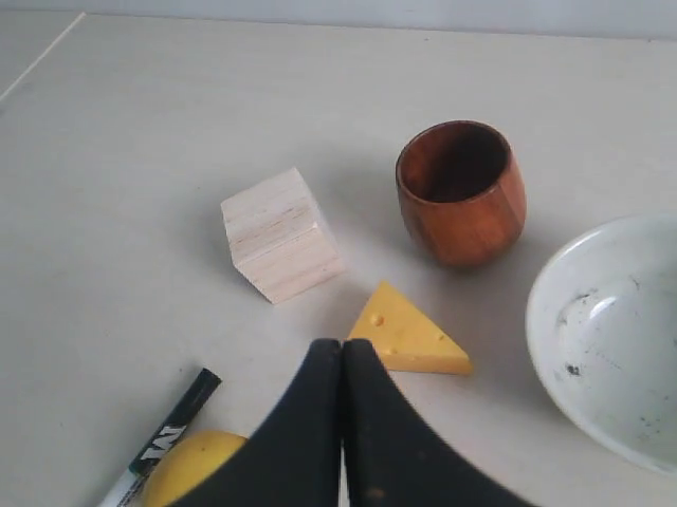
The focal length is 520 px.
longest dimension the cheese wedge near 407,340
64 mm

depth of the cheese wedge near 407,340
305 mm

